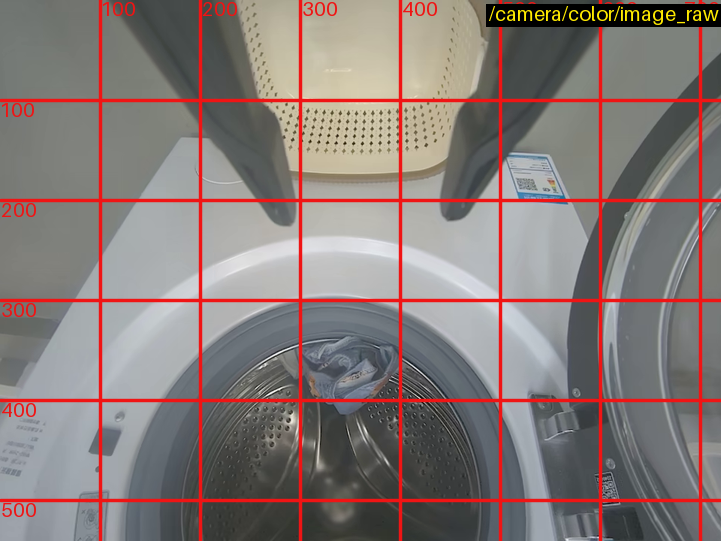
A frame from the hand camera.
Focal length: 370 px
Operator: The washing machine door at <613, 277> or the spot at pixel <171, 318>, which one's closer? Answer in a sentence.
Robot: It's the washing machine door at <613, 277>.
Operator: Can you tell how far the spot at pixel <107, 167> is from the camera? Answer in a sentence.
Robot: The camera is 61.7 cm from the spot at pixel <107, 167>.
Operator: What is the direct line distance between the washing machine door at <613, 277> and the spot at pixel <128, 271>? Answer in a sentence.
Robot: It comes to 43.8 cm.
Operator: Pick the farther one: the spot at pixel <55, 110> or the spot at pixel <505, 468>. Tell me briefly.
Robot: The spot at pixel <55, 110>.
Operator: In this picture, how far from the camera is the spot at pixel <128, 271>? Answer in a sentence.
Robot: I'd estimate 39.3 cm.
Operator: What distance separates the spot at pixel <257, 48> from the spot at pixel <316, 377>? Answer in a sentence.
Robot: That's roughly 41.6 cm.
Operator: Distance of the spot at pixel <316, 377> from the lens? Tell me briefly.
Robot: 43.6 cm.
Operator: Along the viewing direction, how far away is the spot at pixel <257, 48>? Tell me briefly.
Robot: 45.9 cm.
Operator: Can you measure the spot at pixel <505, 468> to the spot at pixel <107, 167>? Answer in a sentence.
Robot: They're about 72.5 cm apart.
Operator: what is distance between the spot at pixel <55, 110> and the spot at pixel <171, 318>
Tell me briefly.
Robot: Around 42.4 cm.
